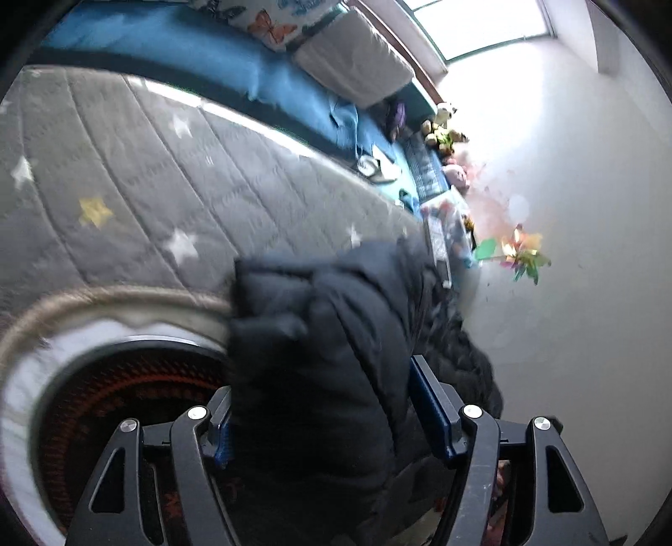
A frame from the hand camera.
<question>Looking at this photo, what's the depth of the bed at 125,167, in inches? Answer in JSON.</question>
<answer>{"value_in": 6.2}</answer>
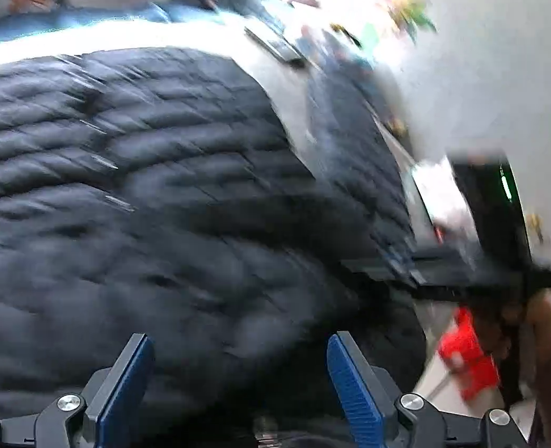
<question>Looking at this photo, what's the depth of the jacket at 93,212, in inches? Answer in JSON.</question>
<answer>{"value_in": 8.8}</answer>
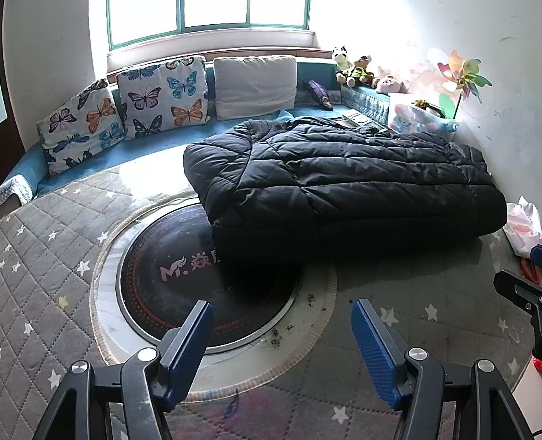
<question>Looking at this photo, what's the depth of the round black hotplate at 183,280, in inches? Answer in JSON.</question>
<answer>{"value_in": 13.1}</answer>
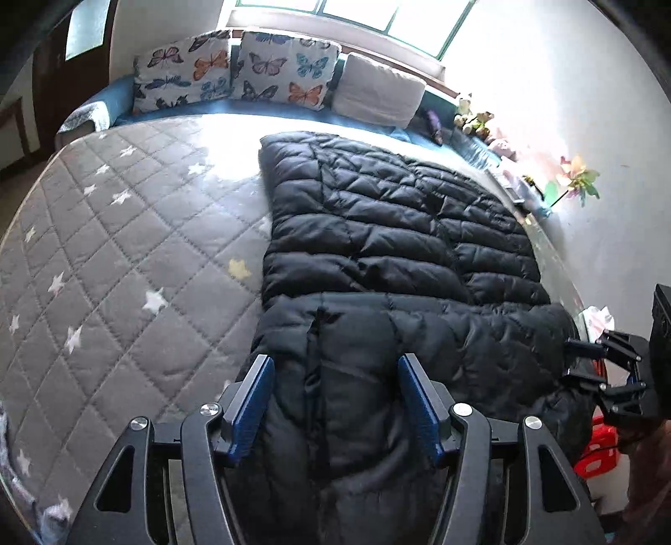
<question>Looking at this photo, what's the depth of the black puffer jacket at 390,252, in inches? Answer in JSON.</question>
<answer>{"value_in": 10.0}</answer>
